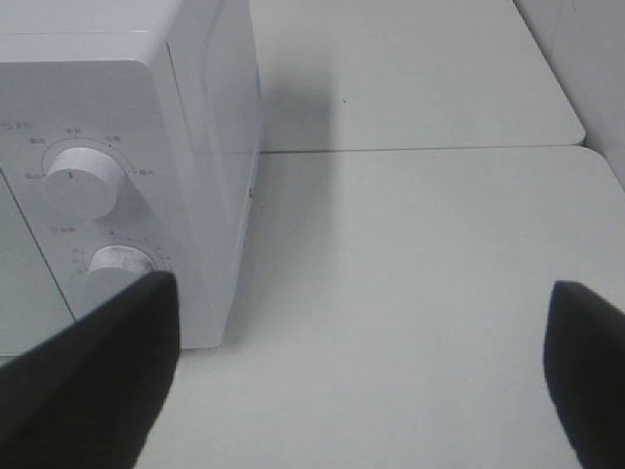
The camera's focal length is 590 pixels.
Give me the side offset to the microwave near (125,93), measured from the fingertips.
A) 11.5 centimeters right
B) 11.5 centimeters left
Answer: B
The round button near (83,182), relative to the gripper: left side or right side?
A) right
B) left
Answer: B
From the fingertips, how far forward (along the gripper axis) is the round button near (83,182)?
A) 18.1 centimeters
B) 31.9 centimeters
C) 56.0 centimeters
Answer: A
